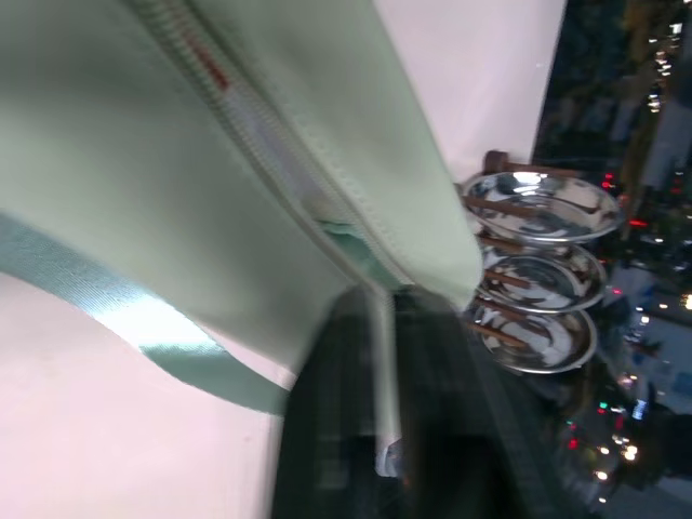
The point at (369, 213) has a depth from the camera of 11 centimeters.
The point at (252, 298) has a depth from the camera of 10 centimeters.
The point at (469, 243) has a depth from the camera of 13 centimeters.
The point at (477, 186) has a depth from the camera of 48 centimeters.
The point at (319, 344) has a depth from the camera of 8 centimeters.
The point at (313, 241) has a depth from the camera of 10 centimeters.
